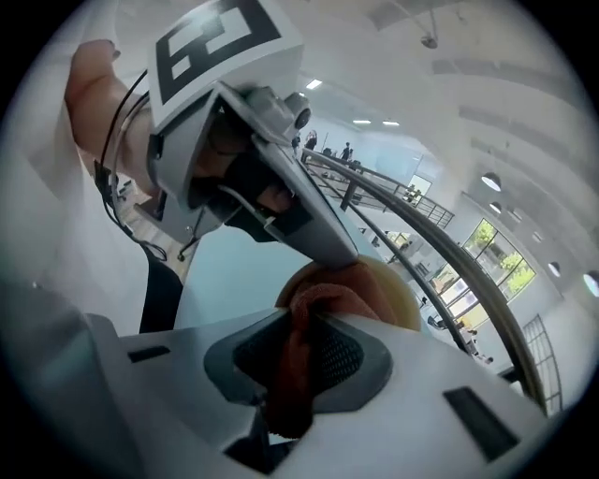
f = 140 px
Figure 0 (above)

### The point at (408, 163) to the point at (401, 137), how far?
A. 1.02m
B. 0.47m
A.

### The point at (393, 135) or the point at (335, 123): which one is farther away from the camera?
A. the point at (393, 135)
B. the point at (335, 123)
B.

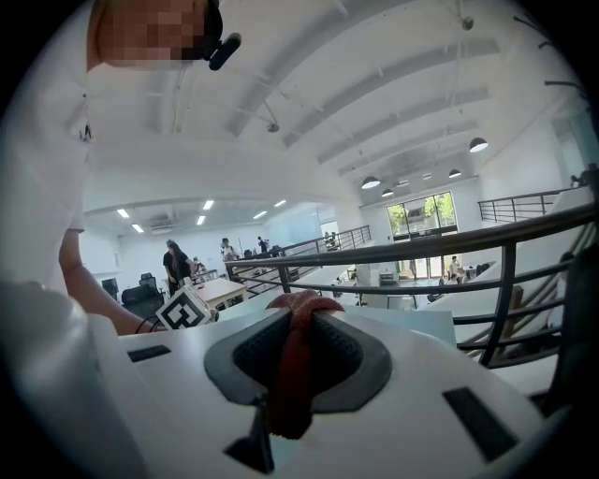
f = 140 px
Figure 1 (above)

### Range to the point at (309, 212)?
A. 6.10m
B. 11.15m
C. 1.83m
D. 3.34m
A.

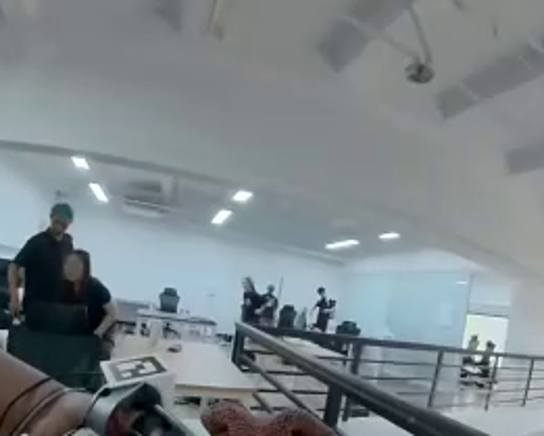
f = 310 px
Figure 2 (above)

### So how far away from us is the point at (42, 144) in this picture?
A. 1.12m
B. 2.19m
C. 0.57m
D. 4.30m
B.

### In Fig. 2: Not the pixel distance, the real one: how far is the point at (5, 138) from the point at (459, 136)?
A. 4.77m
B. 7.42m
A.

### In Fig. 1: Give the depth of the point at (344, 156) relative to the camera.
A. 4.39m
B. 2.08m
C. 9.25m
A.

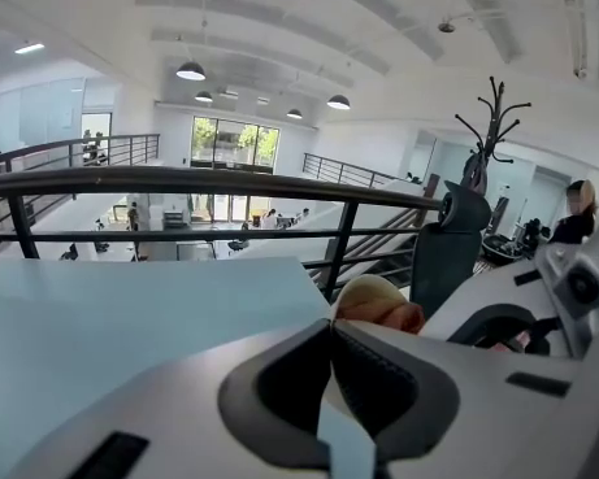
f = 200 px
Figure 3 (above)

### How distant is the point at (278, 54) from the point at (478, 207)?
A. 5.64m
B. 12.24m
A.

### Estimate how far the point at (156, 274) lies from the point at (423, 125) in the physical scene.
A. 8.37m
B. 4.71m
B.

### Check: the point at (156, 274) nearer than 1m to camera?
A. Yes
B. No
A.

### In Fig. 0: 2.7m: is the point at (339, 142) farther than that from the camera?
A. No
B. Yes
B.

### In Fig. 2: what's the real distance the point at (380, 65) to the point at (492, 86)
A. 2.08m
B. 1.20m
B.

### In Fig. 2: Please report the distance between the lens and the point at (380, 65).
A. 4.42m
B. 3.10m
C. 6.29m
B.

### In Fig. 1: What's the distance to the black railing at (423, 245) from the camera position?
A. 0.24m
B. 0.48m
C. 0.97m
B.

